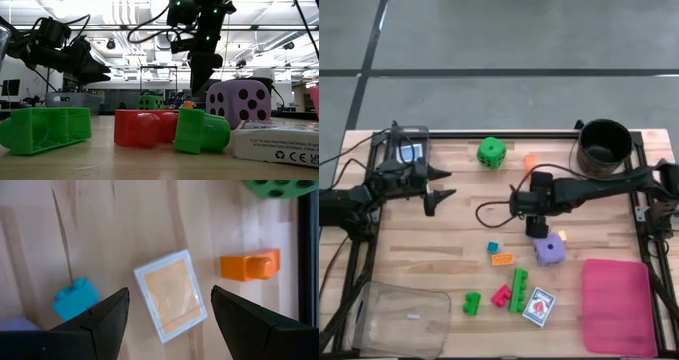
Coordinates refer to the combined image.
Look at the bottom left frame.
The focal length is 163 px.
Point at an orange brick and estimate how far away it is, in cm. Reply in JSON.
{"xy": [250, 265], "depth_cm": 19.0}
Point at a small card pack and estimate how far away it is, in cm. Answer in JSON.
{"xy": [171, 294], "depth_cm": 18.8}
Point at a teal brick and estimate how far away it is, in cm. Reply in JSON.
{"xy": [75, 298], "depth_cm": 14.0}
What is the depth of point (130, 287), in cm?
18.9
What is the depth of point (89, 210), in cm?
16.6
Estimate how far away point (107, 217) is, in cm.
17.2
